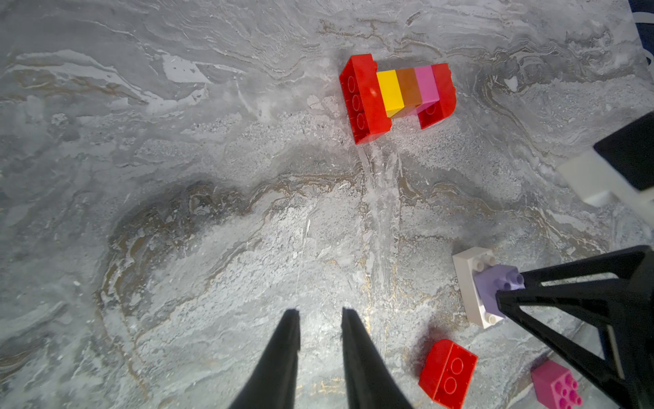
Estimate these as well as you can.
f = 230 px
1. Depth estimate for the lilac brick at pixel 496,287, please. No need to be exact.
20 cm
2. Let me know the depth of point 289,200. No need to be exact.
20 cm
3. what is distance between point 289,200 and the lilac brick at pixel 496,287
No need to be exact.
20 cm
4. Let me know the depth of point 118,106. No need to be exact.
17 cm
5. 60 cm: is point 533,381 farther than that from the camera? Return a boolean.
false
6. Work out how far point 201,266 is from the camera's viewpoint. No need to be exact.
18 cm
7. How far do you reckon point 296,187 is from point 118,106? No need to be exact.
14 cm
